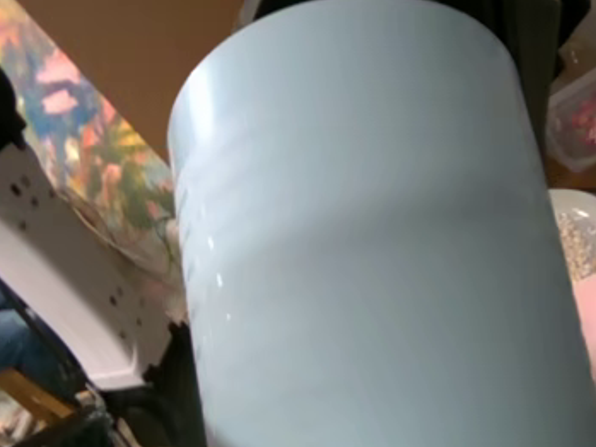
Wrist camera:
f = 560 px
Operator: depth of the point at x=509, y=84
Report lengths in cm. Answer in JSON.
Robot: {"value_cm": 9.2}
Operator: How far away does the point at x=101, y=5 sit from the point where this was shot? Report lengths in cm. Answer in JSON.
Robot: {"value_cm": 83.5}
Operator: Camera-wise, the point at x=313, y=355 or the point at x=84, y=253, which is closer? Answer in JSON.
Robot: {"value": "point at x=313, y=355"}
